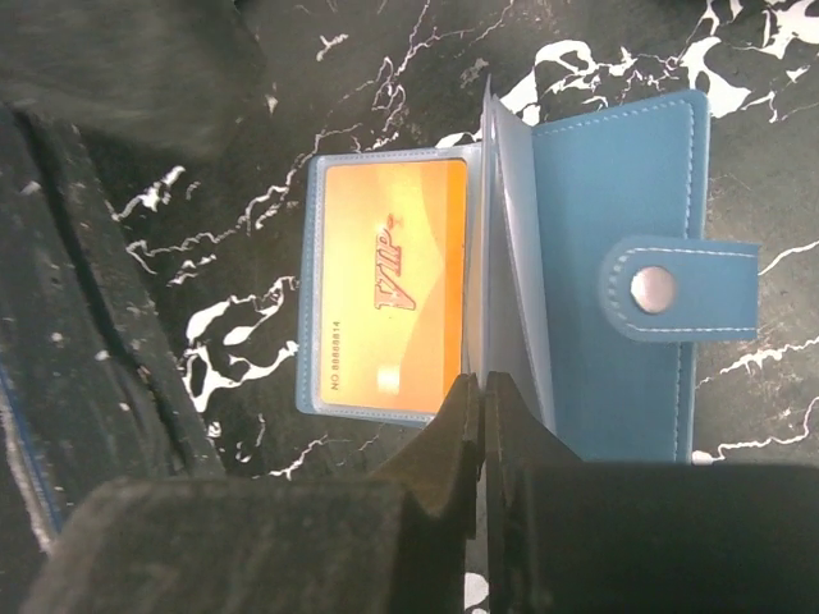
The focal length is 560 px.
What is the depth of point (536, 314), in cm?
14.9
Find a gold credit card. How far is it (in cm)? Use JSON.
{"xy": [390, 201], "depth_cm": 19.3}
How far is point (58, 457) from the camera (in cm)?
26.4
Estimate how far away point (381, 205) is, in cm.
19.4
